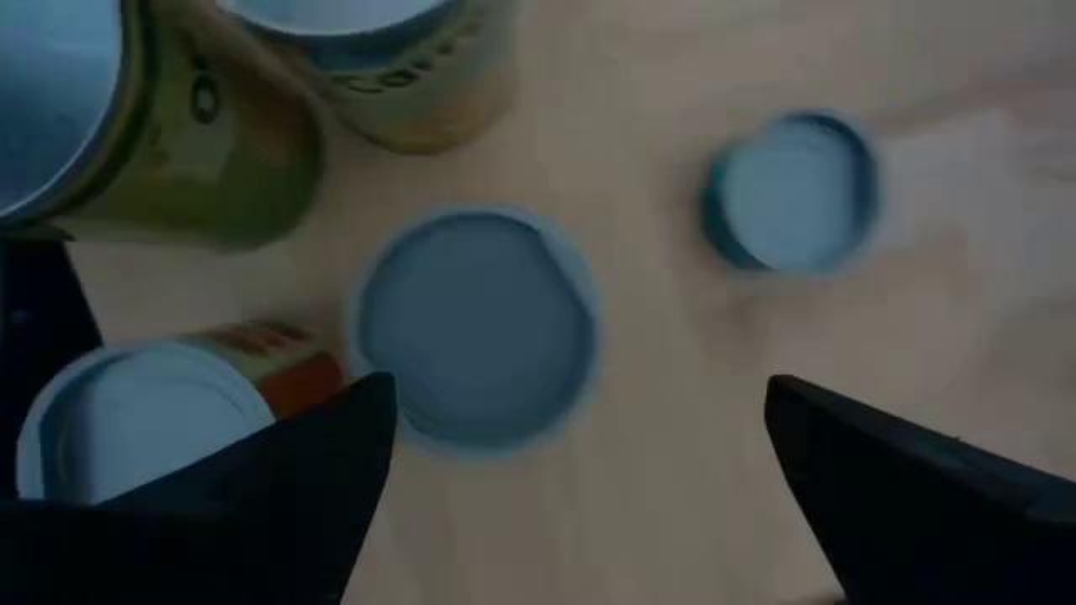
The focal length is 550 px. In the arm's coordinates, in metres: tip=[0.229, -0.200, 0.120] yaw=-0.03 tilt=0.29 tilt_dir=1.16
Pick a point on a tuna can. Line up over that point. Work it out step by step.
Tuna can: at (791, 190)
Where the gripper would land: (564, 368)
Gap right in the image ≈ 0.100 m
Gap up in the image ≈ 0.057 m
Image right, in the arm's axes = (cos(yaw), sin(yaw)) = (cos(-0.03), sin(-0.03)) = (1.000, -0.030)
Image up, in the arm's axes = (-sin(yaw), cos(yaw)) = (0.030, 1.000)
Move = gap right × image right + gap up × image up = 0.100 × (1.000, -0.030) + 0.057 × (0.030, 1.000) = (0.102, 0.054) m
Goal = tip + move = (0.229, -0.200) + (0.102, 0.054) = (0.331, -0.146) m
Distance to move = √(0.102² + 0.054²) = 0.115 m
Lined up already (within 0.02 m)? 0.115 ≥ 0.02, so no
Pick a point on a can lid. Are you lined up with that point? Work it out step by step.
Can lid: at (479, 328)
Where the gripper would land: (564, 368)
Gap right in the image ≈ -0.022 m
Gap up in the image ≈ 0.011 m
Image right, in the arm's axes = (cos(yaw), sin(yaw)) = (cos(-0.03), sin(-0.03)) = (1.000, -0.030)
Image up, in the arm's axes = (-sin(yaw), cos(yaw)) = (0.030, 1.000)
Move = gap right × image right + gap up × image up = -0.022 × (1.000, -0.030) + 0.011 × (0.030, 1.000) = (-0.022, 0.012) m
Goal = tip + move = (0.229, -0.200) + (-0.022, 0.012) = (0.207, -0.188) m
Distance to move = √((-0.022)² + 0.012²) = 0.025 m
Lined up (within 0.02 m)? 0.025 ≥ 0.02, so no
